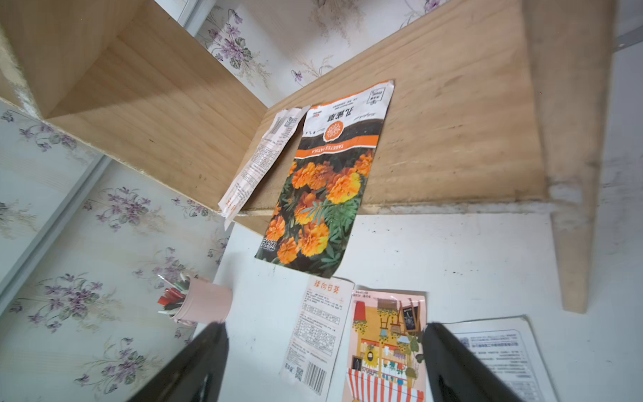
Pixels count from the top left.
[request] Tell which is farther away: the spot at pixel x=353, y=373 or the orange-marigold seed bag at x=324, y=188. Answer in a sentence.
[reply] For the spot at pixel x=353, y=373 versus the orange-marigold seed bag at x=324, y=188, the deeper object is the spot at pixel x=353, y=373.
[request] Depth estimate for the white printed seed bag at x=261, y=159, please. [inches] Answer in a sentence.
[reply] Looking through the camera, the white printed seed bag at x=261, y=159 is about 12.8 in away.
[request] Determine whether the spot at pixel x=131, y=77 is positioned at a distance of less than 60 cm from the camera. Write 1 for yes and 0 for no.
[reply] 1
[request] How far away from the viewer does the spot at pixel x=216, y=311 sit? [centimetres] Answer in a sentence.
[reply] The depth of the spot at pixel x=216, y=311 is 58.8 cm.
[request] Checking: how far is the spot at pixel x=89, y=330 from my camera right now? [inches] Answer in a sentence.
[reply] The spot at pixel x=89, y=330 has a depth from the camera of 22.5 in.
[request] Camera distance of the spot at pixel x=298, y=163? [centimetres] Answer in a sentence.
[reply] The distance between the lens and the spot at pixel x=298, y=163 is 25.1 cm.
